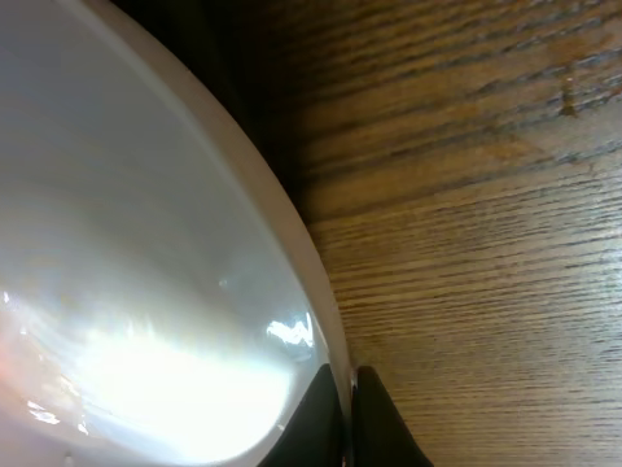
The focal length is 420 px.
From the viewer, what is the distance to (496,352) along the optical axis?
0.373ft

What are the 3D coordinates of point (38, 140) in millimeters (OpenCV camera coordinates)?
(-74, -25, 120)

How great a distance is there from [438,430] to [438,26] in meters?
0.119

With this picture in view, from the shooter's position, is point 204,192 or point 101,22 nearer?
point 101,22

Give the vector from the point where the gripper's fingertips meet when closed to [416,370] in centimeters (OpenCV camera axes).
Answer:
(2.4, 0.7, 3.0)

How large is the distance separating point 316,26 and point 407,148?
32 millimetres

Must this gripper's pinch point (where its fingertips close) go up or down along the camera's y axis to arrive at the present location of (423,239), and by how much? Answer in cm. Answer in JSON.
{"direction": "up", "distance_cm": 3.3}

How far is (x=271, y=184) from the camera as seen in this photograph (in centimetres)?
10.2

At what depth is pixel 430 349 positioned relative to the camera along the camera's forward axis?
0.119m

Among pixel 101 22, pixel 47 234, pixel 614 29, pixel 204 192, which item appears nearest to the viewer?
pixel 614 29

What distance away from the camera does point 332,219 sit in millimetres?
107

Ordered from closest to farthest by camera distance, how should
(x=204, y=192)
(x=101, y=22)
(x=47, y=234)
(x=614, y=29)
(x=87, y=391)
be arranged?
1. (x=614, y=29)
2. (x=101, y=22)
3. (x=204, y=192)
4. (x=47, y=234)
5. (x=87, y=391)

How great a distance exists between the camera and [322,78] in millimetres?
91

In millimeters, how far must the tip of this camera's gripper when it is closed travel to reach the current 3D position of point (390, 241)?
36

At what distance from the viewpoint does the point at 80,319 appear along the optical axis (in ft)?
0.489

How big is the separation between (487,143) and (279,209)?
2.01 inches

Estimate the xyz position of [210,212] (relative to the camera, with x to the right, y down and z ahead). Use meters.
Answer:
(-0.027, -0.006, 0.116)

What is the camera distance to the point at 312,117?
0.315 feet

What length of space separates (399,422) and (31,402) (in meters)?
0.168

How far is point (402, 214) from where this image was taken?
102 mm

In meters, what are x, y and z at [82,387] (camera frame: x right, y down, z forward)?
(-0.085, 0.057, 0.164)

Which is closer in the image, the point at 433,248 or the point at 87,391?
the point at 433,248

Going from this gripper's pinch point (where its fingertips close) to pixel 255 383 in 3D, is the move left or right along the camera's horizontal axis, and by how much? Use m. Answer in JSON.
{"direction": "left", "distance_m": 0.026}

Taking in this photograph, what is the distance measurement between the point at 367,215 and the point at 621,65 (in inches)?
2.39

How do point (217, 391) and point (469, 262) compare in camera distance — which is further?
point (217, 391)

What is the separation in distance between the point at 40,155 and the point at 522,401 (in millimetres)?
155

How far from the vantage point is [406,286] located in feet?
0.364
